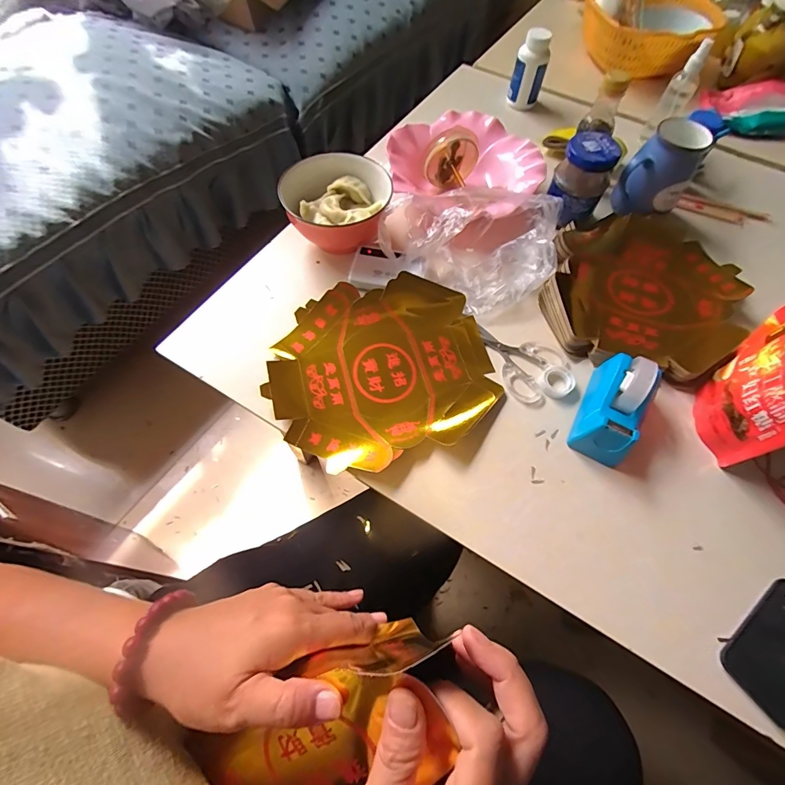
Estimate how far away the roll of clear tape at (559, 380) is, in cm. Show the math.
Edge pixels: (538, 382), (576, 382)
Physical size: about 4.4 cm
Apparent size = 576 - 538 = 38 px
Focal length: about 400 px
Distance = focal length * physical size / apparent size = 400 * 4.4 / 38 = 46.3 cm
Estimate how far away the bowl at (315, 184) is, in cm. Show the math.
Edge pixels: (277, 194), (392, 194)
Physical size: about 15.0 cm
Apparent size = 392 - 277 = 115 px
Distance = focal length * physical size / apparent size = 400 * 15.0 / 115 = 52.2 cm
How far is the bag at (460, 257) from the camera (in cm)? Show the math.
Edge pixels: (380, 247), (555, 248)
Physical size: about 22.5 cm
Apparent size = sqrt((555 - 380)^2 + (248 - 247)^2) = 175 px
Distance = focal length * physical size / apparent size = 400 * 22.5 / 175 = 51.4 cm
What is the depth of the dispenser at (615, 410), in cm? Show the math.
Edge pixels: (641, 356), (600, 463)
Physical size: about 11.9 cm
Apparent size = sqrt((641 - 600)^2 + (463 - 356)^2) = 115 px
Distance = focal length * physical size / apparent size = 400 * 11.9 / 115 = 41.4 cm
